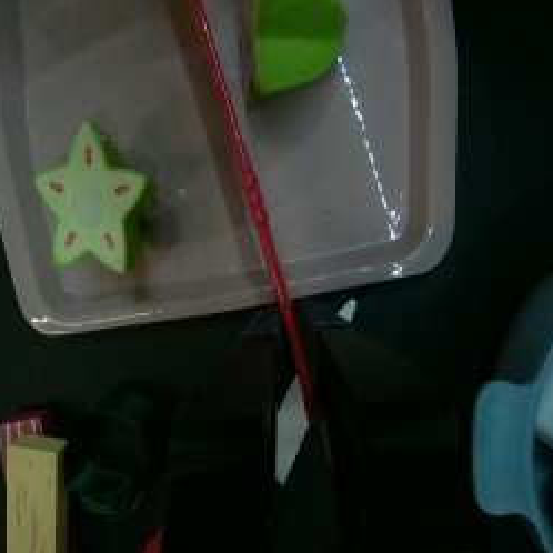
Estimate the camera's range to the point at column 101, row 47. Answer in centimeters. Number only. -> 19
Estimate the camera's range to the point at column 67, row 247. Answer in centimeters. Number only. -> 17
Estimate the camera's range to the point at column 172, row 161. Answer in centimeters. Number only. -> 19
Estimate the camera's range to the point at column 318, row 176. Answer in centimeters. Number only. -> 18
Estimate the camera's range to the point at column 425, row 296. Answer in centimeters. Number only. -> 18
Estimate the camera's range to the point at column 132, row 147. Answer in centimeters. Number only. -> 19
